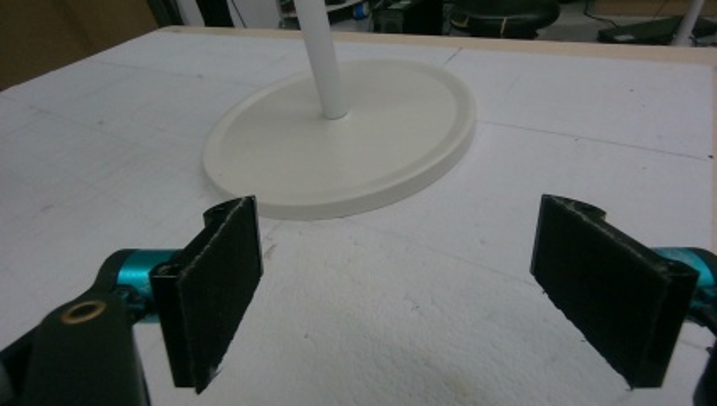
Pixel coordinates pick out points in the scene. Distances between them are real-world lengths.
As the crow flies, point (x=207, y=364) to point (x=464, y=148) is 199 mm.
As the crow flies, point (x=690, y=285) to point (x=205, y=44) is 612 mm.
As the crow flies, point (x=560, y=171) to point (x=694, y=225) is 63 mm.
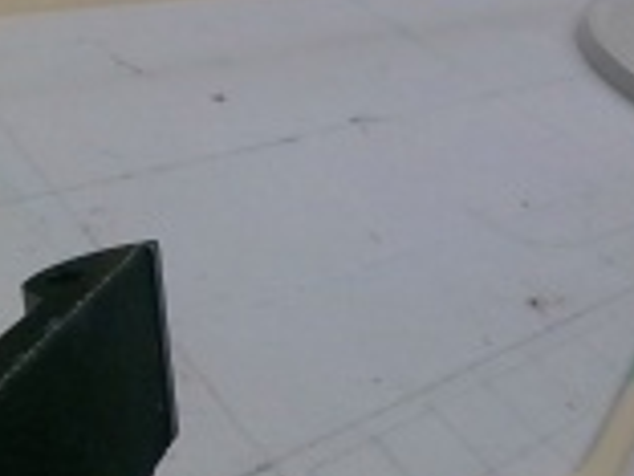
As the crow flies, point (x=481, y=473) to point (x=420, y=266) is 83 mm.
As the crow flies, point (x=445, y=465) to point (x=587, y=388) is 55 mm.
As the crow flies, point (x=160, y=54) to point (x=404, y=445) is 221 mm.
